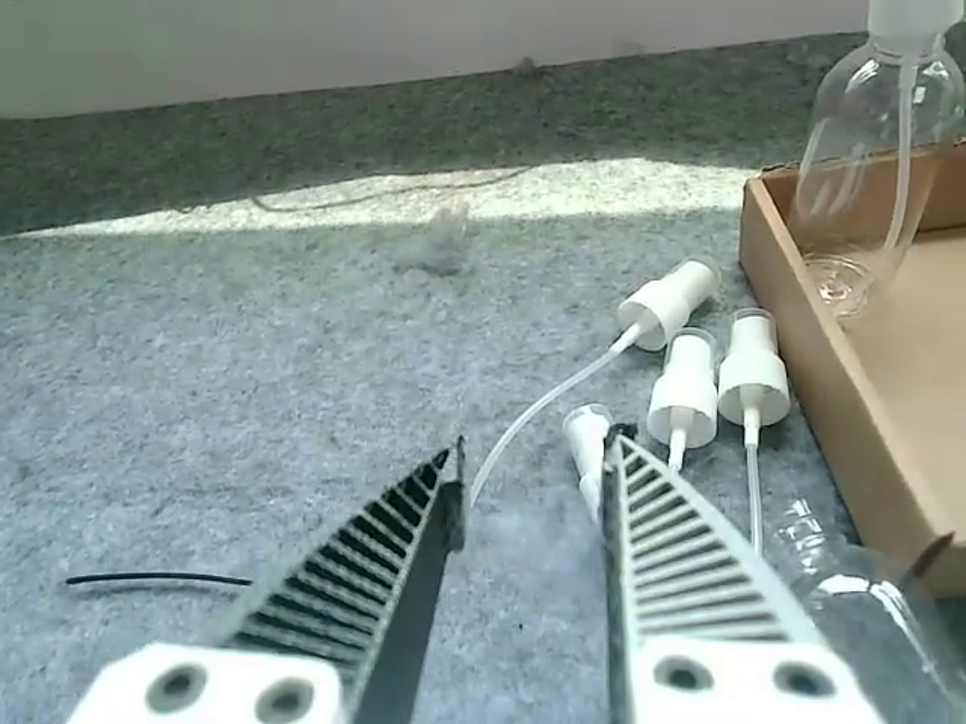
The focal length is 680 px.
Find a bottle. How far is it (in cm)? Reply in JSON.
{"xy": [891, 98], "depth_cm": 20.0}
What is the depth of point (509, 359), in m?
0.273
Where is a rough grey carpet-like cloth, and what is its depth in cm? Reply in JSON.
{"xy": [239, 343], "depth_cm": 30.3}
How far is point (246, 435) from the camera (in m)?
0.269
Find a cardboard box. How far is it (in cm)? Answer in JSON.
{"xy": [891, 459], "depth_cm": 17.9}
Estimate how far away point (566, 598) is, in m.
0.209
